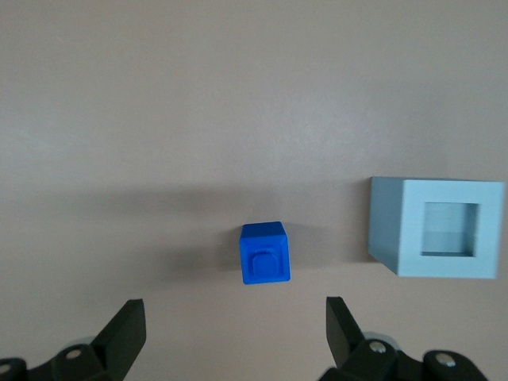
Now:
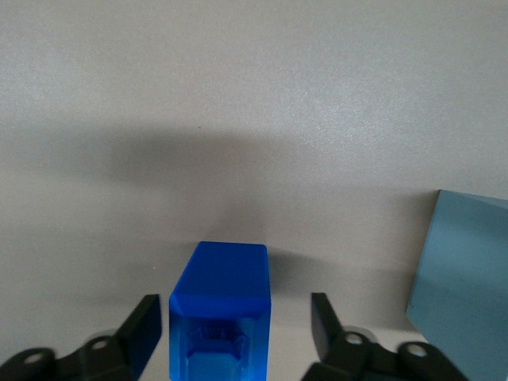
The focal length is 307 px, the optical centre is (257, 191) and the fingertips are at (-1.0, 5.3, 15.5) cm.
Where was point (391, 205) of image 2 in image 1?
[346, 189]
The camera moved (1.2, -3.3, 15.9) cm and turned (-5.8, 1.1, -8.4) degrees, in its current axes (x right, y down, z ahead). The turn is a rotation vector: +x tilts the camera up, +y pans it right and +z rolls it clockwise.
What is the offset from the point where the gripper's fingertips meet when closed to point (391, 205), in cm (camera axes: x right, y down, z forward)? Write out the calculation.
In image 1: (346, 189)
Lens distortion: small
Corrected for the turn = (346, 189) rotated by (5.8, -1.1, 8.4) degrees = (342, 171)
Parallax in x = 342 - 391 = -49 px
Pixels from centre = 342 - 257 = 85 px
Depth = (focal length * move right - pixels from centre * move ahead) / parallax = (307 * 1.2 - 85 * 15.9) / (-49) = (368.4 - 1351.5) / (-49) = -983.1 / (-49) = 20.1 cm
Right of the camera = (x - centre x) * depth / focal length = (391 - 257) * 20.1 / 307 = 8.8 cm
Down from the camera = (y - centre y) * depth / focal length = (205 - 191) * 20.1 / 307 = 0.9 cm
From the fingertips = (right, down, depth) - fingertips = (8.8, 0.9, 20.1) - (-1.0, 5.3, 15.5) = (9.8, -4.4, 4.6) cm
Would the fingertips close on that exact spot? no
